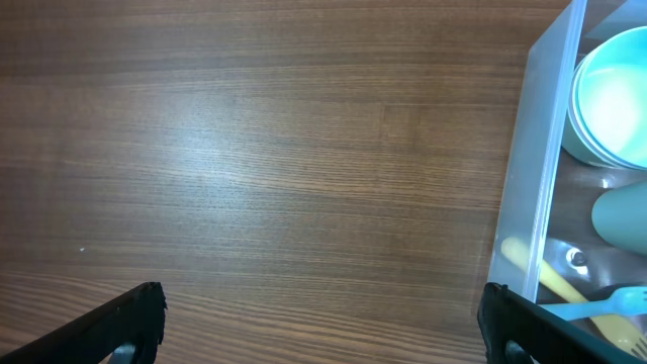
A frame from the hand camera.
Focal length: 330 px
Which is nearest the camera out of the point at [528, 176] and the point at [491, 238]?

That would be the point at [528, 176].

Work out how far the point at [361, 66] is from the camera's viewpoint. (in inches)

Maybe 14.2 inches.

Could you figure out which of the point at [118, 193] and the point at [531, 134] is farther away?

The more distant is the point at [118, 193].

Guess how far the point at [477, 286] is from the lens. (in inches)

Looks like 12.8 inches.

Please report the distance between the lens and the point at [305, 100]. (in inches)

Looks like 14.2 inches.

